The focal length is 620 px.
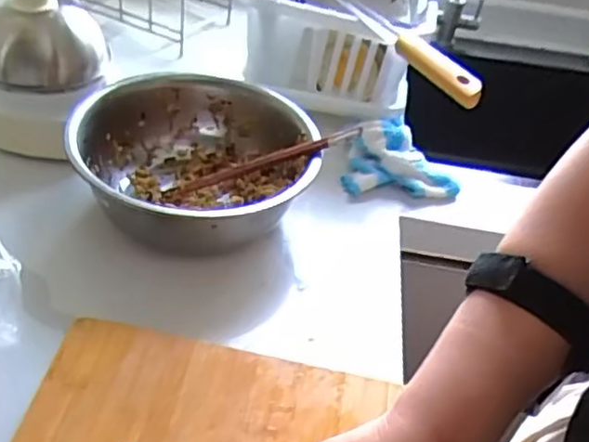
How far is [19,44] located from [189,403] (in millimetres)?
433

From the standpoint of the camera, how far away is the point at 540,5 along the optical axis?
49.66 inches

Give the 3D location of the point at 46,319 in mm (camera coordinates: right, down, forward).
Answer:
(-233, 93, 555)

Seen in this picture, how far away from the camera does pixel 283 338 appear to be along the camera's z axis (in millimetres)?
831

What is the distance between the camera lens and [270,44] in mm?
839

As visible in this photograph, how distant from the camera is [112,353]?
50.9 cm

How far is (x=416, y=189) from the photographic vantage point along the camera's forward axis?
0.803 meters

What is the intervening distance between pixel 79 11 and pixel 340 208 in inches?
14.80

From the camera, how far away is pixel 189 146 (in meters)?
0.787

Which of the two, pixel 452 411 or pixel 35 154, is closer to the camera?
pixel 452 411

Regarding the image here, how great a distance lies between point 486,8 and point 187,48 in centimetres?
55.2

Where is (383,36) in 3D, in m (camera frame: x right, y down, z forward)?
(0.106, -0.223, 0.819)

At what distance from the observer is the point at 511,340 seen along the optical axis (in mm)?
329

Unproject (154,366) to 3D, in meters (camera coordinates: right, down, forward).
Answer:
(-0.119, 0.123, 0.504)

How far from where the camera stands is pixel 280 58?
864mm

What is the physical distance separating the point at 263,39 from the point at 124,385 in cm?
51.0

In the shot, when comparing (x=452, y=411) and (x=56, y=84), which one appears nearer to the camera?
(x=452, y=411)

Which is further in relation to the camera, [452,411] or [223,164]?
[223,164]

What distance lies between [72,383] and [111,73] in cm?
42.0

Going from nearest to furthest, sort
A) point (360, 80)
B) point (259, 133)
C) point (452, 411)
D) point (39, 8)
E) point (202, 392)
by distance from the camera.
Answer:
point (452, 411), point (202, 392), point (39, 8), point (259, 133), point (360, 80)

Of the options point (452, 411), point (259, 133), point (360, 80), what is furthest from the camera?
point (360, 80)

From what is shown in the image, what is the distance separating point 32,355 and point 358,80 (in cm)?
55.3

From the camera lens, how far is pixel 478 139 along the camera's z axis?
3.984ft
